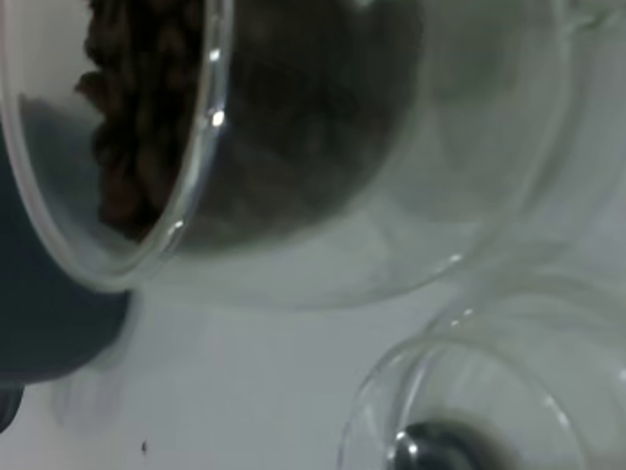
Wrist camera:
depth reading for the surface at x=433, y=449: 224mm
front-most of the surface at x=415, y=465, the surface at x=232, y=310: The surface at x=415, y=465
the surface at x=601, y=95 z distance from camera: 189mm
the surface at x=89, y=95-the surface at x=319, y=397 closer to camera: The surface at x=89, y=95
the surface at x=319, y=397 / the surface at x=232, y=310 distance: 47mm
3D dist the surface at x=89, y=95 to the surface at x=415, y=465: 99mm
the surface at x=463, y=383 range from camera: 222mm
